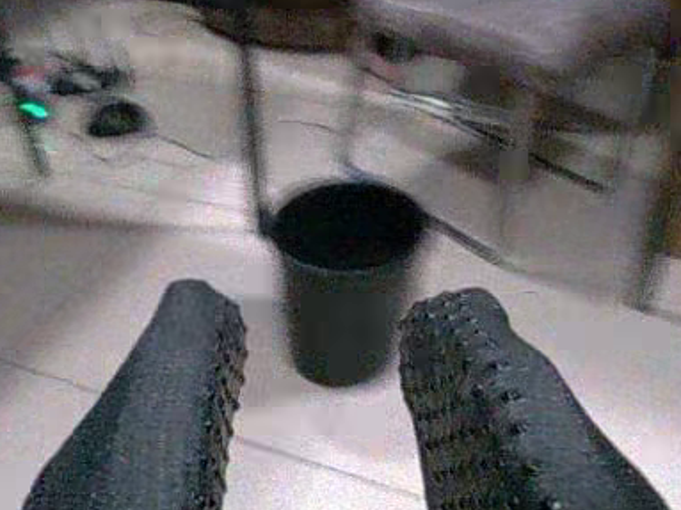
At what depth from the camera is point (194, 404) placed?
7.0 centimetres

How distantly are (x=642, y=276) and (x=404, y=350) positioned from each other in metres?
1.23

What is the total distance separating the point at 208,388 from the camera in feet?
0.24

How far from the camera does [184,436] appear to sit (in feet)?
0.21

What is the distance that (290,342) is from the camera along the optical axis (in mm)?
1111

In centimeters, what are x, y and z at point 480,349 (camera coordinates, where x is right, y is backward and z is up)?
(1.5, -8.1, -1.0)

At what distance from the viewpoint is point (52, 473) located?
63 millimetres

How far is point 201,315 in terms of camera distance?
0.280 ft

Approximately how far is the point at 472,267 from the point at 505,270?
6.0cm

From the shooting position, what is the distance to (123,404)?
0.224ft

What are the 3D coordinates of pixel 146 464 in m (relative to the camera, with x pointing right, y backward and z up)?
(-0.017, -0.062, -0.019)

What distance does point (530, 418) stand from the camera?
7.0 cm

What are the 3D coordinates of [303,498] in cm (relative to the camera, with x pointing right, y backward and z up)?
(-5.1, -96.6, -32.9)

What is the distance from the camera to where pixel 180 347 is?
0.253 ft

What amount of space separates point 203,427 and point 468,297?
0.137 feet
